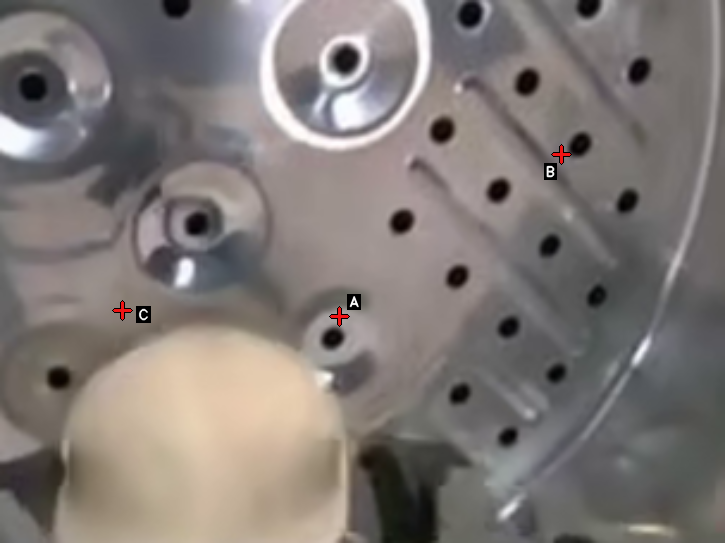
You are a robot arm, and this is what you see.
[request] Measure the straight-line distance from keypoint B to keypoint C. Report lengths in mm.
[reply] My estimate is 120 mm.
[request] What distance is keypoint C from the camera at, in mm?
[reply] 231 mm or so.
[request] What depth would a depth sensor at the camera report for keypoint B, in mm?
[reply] I'd estimate 260 mm.
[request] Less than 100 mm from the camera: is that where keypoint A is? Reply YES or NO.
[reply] NO
